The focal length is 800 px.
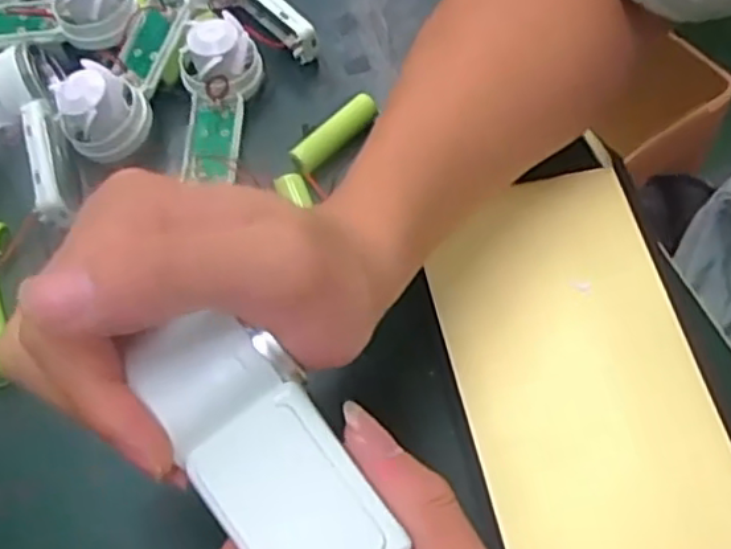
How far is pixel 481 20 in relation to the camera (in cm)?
32.4

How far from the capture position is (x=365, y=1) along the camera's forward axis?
45.1 cm

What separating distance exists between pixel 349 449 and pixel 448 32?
0.605ft

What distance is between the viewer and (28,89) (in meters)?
0.387

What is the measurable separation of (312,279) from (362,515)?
0.215 ft

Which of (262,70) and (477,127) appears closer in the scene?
(477,127)

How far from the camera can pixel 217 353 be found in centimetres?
22.3

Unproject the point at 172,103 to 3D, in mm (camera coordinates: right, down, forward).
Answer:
(-97, -86, 415)

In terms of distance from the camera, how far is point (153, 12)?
404 millimetres

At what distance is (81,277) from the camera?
198mm

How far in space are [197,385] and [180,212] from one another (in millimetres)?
47

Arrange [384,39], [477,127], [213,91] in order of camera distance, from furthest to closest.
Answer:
1. [384,39]
2. [213,91]
3. [477,127]

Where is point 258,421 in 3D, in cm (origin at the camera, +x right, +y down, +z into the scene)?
(-2.9, 4.1, 22.3)

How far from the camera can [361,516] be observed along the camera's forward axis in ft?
0.712

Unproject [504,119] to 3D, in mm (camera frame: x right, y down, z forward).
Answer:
(55, -60, 315)

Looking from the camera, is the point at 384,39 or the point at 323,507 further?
the point at 384,39

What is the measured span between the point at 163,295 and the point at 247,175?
0.186 meters

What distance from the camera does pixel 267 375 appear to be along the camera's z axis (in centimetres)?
22.4

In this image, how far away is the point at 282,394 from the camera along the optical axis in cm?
22.5

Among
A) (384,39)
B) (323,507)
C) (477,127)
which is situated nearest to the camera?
(323,507)

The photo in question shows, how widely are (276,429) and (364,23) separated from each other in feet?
0.946

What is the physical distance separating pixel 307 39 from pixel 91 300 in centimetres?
25.2
